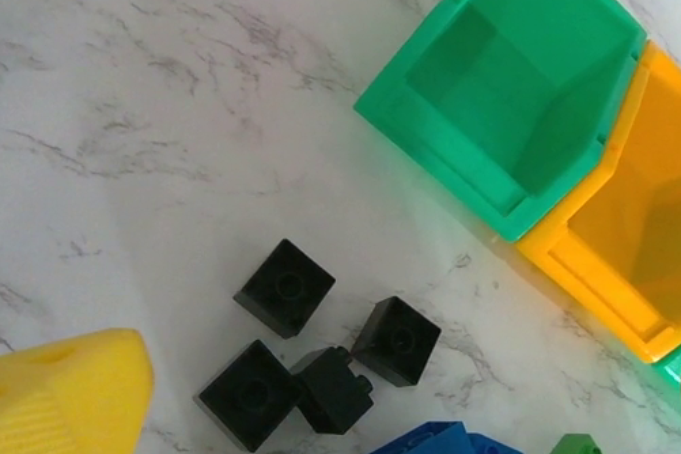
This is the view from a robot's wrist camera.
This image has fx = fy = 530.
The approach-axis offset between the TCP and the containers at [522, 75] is 0.33 metres.
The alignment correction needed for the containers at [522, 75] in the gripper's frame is 0.08 metres right and 0.05 metres down.
